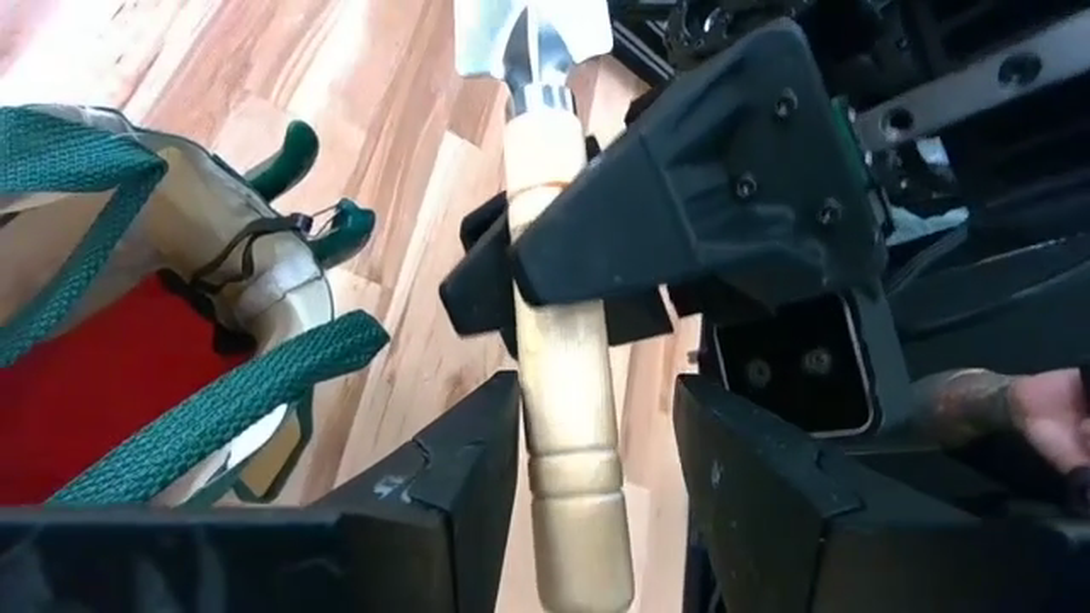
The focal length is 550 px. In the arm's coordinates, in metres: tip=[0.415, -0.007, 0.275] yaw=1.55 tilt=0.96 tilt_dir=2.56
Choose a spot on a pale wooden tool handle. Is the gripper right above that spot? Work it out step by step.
Pale wooden tool handle: at (581, 518)
Going straight down, the gripper lands at: (276, 503)
Error right in the picture ≈ -0.010 m (as if seen from straight overhead; perspective puts the point's pixel right of the landing spot)
Error up in the picture ≈ -0.022 m
Picture right, in the arm's axes = (cos(yaw), sin(yaw)) = (cos(1.55), sin(1.55)) = (0.021, 1.000)
Picture up, in the arm's axes = (-sin(yaw), cos(yaw)) = (-1.000, 0.021)
Move = error right × picture right + error up × picture up = -0.010 × (0.021, 1.000) + (-0.022) × (-1.000, 0.021) = (0.022, -0.010) m
Goal = tip + move = (0.415, -0.007) + (0.022, -0.010) = (0.437, -0.017) m
Distance to move = √(0.022² + (-0.010)²) = 0.024 m
Lined up (within 0.02 m)? 0.024 ≥ 0.02, so no
